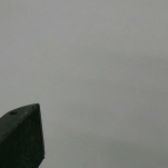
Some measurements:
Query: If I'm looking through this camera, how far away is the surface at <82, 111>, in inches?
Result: 5.8 inches.
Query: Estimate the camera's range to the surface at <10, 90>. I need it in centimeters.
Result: 16.8 centimeters.
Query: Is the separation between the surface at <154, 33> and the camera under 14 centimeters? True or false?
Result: False.
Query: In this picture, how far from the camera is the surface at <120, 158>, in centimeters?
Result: 12.4 centimeters.
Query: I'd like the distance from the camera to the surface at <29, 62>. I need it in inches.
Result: 7.1 inches.
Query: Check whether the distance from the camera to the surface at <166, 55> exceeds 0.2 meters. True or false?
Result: False.
